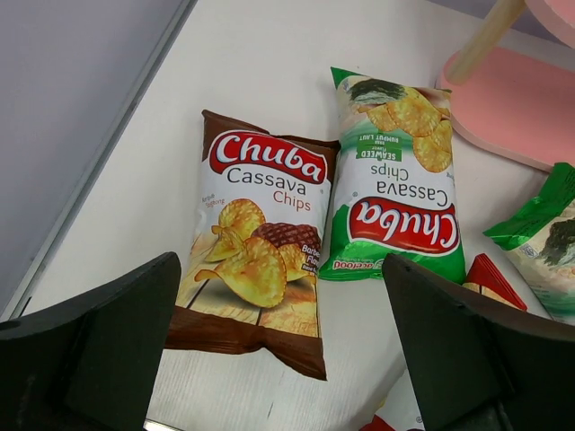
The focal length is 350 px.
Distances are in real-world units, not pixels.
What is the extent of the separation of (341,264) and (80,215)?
30.9cm

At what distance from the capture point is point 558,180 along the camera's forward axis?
0.44m

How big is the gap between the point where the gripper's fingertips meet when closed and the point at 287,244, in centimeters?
18.8

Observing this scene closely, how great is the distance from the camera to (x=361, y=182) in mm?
377

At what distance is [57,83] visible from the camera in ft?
1.23

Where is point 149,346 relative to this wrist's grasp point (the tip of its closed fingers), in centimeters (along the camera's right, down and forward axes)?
(-4.4, 2.3, -3.4)

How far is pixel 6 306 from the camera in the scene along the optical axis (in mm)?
380

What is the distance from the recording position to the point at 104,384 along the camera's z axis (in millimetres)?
87

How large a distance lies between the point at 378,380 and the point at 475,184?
290 millimetres

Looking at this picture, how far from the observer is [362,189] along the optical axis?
0.38 metres

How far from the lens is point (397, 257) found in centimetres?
14.1

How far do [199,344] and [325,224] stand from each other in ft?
0.68

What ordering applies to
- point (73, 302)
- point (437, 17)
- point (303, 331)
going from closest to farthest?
point (73, 302), point (303, 331), point (437, 17)

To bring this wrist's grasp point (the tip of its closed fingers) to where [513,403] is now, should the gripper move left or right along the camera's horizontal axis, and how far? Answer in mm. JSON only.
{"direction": "right", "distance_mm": 47}

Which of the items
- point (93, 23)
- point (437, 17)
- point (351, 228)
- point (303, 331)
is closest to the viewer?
point (303, 331)

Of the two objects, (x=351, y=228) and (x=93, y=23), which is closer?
(x=351, y=228)

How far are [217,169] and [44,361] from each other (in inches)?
12.44

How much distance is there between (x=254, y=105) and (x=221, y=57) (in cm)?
9.4

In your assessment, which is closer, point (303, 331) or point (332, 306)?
point (303, 331)

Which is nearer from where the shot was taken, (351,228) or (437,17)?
(351,228)

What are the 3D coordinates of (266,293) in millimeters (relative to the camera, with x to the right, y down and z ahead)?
(-20, 67, 316)

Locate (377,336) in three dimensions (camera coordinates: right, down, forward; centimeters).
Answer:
(10.1, 13.4, 39.8)

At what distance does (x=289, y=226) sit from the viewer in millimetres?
346

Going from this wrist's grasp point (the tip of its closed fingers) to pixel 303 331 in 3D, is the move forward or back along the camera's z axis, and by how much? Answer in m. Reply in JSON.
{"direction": "forward", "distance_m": 0.180}

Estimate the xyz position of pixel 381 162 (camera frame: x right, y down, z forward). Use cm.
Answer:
(10.0, -6.1, 38.0)

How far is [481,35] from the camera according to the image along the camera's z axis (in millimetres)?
422

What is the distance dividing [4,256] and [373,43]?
56.6 centimetres
